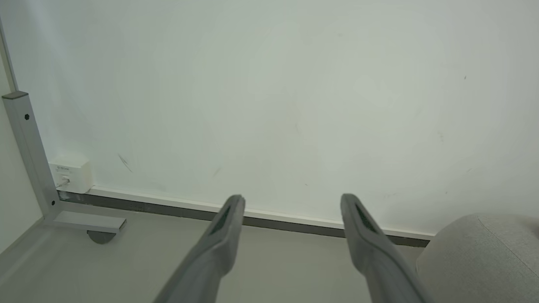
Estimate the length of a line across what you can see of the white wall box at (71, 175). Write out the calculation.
Physical size: about 11.3 cm
Edges: (66, 154), (76, 193)
Size in the image = sqrt((76 - 66)^2 + (193 - 154)^2) = 40 px
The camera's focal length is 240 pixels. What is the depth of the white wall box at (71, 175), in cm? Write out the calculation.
Distance from the camera = focal length * physical size / size in the image = 240 * 11.3 / 40 = 67.8 cm
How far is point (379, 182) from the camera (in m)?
0.773
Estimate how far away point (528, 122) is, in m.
0.686
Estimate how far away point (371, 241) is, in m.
0.078
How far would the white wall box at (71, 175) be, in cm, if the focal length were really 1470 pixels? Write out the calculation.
Distance from the camera = focal length * physical size / size in the image = 1470 * 11.3 / 40 = 415.3 cm
